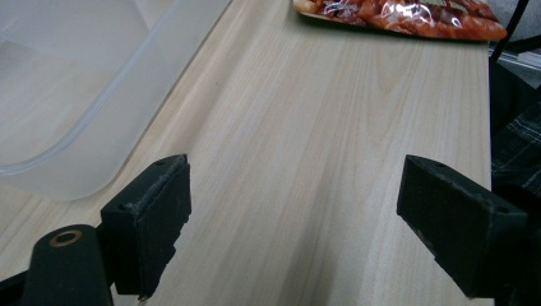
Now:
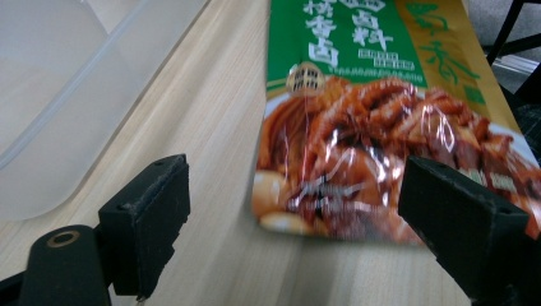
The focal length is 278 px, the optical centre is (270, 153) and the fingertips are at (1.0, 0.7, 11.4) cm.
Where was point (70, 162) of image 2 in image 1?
[113, 147]
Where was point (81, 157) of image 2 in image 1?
[122, 143]
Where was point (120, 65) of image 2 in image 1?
[158, 58]
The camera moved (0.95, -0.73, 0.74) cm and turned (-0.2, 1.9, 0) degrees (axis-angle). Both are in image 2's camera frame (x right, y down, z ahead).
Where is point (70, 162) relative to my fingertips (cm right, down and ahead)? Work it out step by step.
Same point in image 1: (113, 147)
Lens distortion: small
Without the rotation = (113, 147) rotated by (0.2, -1.9, 0) degrees = (101, 146)
Disparity in x = 101 - 70 = 31 px
Pixels from centre = 101 - 270 = -169 px
Depth = (focal length × move right - pixels from centre × move ahead) / disparity = (278 × 0.95 - (-169) × 0.74) / 31 = (264.1 - (-125.06)) / 31 = 389.16 / 31 = 12.6 cm
Right of the camera = (x - centre x) × depth / focal length = (70 - 270) × 12.6 / 278 = -9.1 cm
Down from the camera = (y - centre y) × depth / focal length = (162 - 153) × 12.6 / 278 = 0.4 cm
Offset = (right, down, depth) - fingertips = (-9.1, 0.4, 12.6) - (1.0, 0.7, 11.4) = (-10.1, -0.3, 1.2) cm
If I closed now, would that point be between the fingertips? no
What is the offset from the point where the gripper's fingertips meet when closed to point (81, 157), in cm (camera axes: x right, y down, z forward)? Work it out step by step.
Same point in image 1: (122, 143)
Lens distortion: small
Without the rotation = (122, 143) rotated by (0.2, -1.9, 0) degrees = (110, 142)
Disparity in x = 110 - 81 = 29 px
Pixels from centre = 110 - 270 = -160 px
Depth = (focal length × move right - pixels from centre × move ahead) / disparity = (278 × 0.95 - (-160) × 0.74) / 29 = (264.1 - (-118.4)) / 29 = 382.5 / 29 = 13.2 cm
Right of the camera = (x - centre x) × depth / focal length = (81 - 270) × 13.2 / 278 = -9.0 cm
Down from the camera = (y - centre y) × depth / focal length = (157 - 153) × 13.2 / 278 = 0.2 cm
Offset = (right, down, depth) - fingertips = (-9.0, 0.2, 13.2) - (1.0, 0.7, 11.4) = (-10.0, -0.5, 1.8) cm
If I closed now, would that point be between the fingertips? no
